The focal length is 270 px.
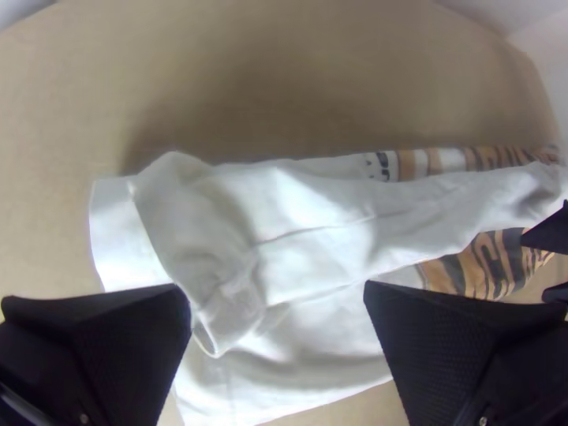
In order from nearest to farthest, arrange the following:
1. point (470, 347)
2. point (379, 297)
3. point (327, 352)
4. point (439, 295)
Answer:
point (470, 347) → point (439, 295) → point (379, 297) → point (327, 352)

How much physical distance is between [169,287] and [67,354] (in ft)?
0.148

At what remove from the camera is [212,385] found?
4.33 inches

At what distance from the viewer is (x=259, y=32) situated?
160 millimetres

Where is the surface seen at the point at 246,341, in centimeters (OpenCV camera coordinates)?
(-1.7, 6.0, 11.6)

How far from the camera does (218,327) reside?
9.7 centimetres

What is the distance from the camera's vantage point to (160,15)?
0.456 feet

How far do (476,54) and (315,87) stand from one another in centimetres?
29.7

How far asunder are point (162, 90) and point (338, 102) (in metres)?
0.115

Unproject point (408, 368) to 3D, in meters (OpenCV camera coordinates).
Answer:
(0.039, 0.048, 0.069)

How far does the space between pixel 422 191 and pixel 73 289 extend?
0.221 metres

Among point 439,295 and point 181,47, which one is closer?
point 439,295

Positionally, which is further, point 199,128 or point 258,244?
point 199,128

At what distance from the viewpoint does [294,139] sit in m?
0.162

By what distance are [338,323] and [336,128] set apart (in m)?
0.122

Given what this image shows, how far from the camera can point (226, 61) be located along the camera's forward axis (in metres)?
0.152

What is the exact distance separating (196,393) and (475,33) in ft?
1.730

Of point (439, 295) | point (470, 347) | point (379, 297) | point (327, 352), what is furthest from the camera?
point (327, 352)

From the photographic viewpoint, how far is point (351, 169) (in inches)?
6.17

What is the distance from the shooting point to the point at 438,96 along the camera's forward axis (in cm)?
21.3

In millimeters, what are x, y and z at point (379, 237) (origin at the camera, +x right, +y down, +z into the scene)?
(46, 12, 127)

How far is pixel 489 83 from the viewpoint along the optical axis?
10.23 inches

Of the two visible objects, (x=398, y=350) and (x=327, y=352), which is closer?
(x=398, y=350)
